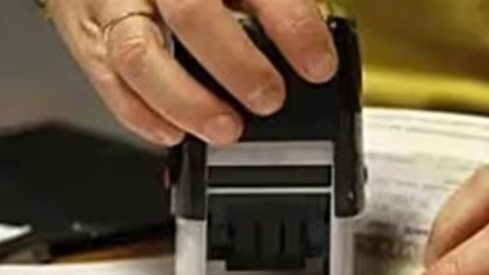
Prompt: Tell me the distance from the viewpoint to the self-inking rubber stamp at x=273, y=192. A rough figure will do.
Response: 92 cm.

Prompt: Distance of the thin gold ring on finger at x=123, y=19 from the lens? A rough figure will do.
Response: 93 cm.

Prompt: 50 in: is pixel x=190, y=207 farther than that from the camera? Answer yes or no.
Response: No.

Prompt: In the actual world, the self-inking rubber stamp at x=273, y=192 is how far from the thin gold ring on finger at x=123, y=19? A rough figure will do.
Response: 8 cm.

